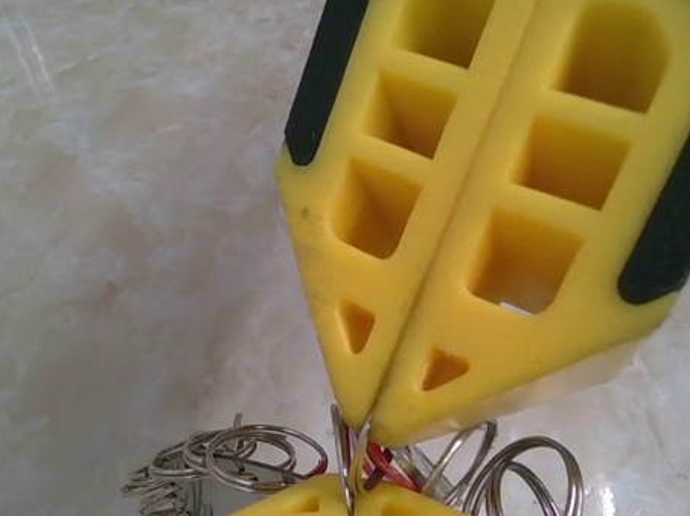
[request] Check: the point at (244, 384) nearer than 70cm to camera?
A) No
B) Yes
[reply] B
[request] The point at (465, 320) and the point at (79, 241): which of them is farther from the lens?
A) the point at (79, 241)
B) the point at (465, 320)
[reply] A
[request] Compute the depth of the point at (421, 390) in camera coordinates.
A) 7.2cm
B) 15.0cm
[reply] A
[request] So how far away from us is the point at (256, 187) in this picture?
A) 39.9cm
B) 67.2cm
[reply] A
